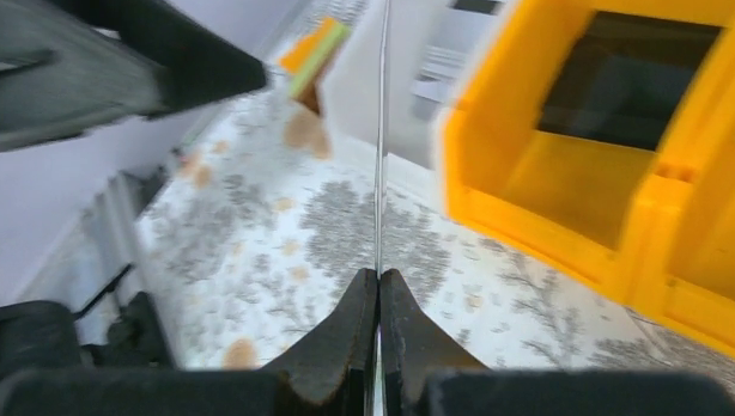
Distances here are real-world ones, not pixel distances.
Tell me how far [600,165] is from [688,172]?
3.95 inches

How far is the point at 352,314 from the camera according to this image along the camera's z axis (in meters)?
0.103

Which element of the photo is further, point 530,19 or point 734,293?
point 530,19

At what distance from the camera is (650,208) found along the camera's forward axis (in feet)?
0.718

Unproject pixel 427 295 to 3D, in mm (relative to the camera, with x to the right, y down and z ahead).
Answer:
(42, 61, 356)

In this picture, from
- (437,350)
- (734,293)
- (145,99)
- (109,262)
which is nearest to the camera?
(437,350)

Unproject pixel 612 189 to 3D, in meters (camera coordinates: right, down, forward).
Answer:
(0.146, -0.011, 0.305)

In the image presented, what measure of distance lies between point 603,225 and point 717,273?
63 millimetres

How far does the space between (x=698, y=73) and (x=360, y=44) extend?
217mm

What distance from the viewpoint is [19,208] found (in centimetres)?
65.2

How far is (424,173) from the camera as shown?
33.8 centimetres

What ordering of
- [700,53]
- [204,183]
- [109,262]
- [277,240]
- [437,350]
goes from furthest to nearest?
[109,262], [204,183], [277,240], [700,53], [437,350]

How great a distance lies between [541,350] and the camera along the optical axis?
0.983 ft

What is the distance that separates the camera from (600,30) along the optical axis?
32.5 centimetres

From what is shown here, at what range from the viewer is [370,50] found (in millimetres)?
387

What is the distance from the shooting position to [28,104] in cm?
17.7

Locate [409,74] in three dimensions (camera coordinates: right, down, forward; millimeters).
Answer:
(35, -110, 427)

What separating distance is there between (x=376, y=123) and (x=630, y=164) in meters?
0.191

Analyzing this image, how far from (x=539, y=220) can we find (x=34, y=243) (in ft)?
2.214

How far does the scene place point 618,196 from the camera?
30.2cm

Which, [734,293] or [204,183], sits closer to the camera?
[734,293]

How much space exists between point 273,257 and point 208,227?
0.107 metres

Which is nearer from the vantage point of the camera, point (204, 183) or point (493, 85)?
point (493, 85)
